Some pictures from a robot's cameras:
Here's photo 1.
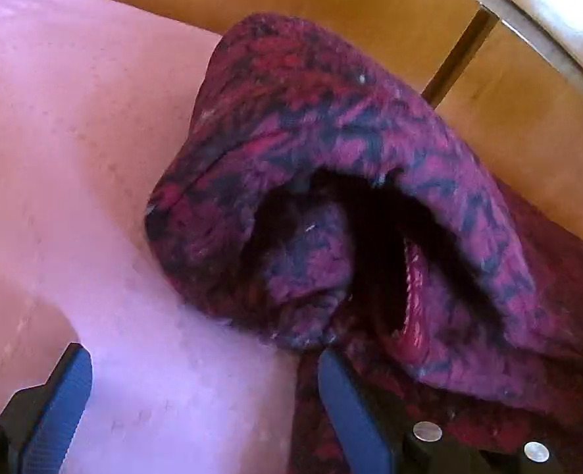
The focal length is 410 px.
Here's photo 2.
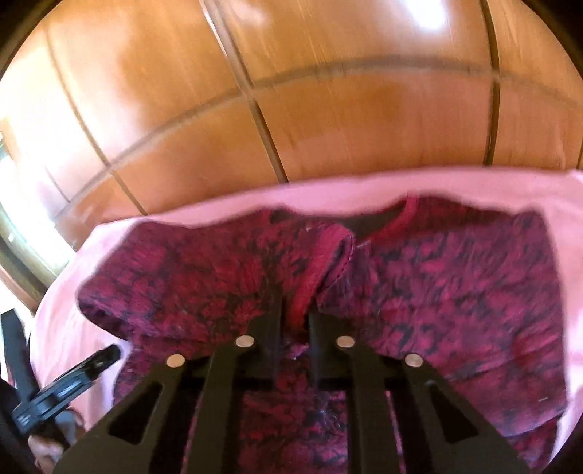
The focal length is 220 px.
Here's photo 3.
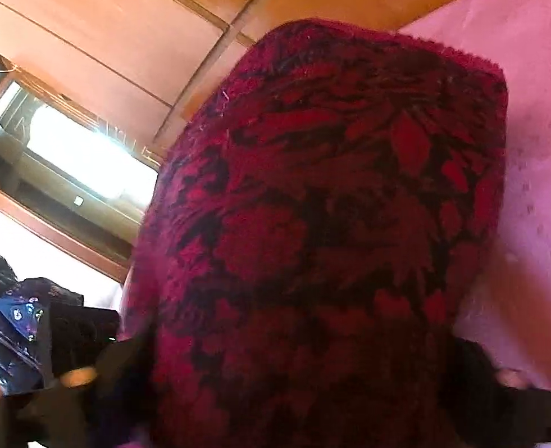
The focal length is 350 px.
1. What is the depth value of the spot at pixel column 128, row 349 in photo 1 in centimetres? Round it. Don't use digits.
fourteen centimetres
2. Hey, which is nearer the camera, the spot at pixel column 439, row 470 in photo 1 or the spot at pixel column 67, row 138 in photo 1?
the spot at pixel column 439, row 470 in photo 1
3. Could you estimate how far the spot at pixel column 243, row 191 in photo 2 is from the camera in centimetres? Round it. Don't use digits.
forty centimetres
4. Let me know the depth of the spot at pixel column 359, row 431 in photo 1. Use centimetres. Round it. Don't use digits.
nine centimetres
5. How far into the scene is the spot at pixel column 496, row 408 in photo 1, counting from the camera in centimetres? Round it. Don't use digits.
eighteen centimetres
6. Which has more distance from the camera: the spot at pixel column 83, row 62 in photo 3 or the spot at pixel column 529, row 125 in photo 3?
the spot at pixel column 83, row 62 in photo 3
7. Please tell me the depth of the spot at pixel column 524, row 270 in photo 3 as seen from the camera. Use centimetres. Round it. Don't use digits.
twelve centimetres
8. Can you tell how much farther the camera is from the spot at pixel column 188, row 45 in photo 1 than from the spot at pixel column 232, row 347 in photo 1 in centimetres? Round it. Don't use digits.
thirteen centimetres
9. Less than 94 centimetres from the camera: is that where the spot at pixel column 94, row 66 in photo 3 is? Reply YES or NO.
YES
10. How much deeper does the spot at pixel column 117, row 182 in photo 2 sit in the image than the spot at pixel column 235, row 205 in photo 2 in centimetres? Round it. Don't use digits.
five centimetres
